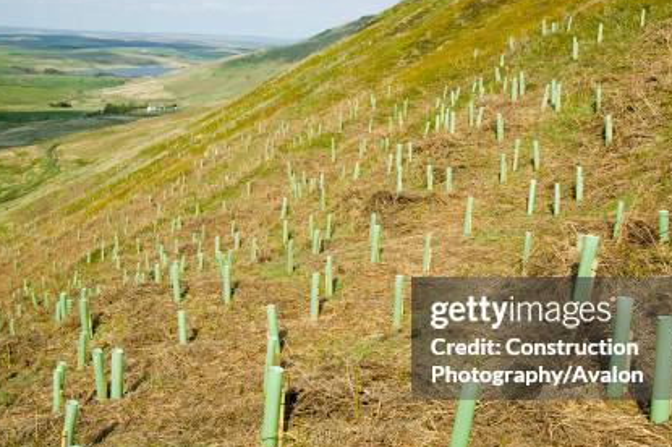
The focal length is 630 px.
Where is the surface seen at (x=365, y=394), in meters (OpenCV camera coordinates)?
(0.38, 2.26, 8.33)

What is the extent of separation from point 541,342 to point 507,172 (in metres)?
9.57

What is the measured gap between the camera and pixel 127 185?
49.8 meters

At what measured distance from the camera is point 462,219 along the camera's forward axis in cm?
1519

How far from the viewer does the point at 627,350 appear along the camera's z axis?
6955 mm

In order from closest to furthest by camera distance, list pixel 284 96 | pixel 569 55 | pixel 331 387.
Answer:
pixel 331 387
pixel 569 55
pixel 284 96

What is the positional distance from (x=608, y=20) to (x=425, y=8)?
4555 cm

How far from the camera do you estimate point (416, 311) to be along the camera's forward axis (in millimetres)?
10574

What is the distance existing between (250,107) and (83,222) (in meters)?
27.6

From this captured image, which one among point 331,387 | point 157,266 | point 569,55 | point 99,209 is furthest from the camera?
point 99,209

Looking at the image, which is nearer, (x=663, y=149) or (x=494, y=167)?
(x=663, y=149)

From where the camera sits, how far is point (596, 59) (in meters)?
23.9

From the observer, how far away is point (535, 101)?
22814 mm

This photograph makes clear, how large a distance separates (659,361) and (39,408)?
939 cm

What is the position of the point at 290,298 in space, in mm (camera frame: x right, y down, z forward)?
(-948, 1567, 13078)

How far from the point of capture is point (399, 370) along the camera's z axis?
889cm

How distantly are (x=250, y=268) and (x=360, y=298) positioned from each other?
541 cm

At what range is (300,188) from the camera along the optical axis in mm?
24691

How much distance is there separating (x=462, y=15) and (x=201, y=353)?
171 feet

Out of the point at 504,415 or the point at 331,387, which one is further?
the point at 331,387

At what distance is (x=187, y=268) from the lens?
19484 millimetres

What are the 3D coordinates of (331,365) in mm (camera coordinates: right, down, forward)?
(-76, 2110, 9365)

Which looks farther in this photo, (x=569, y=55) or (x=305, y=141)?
(x=305, y=141)
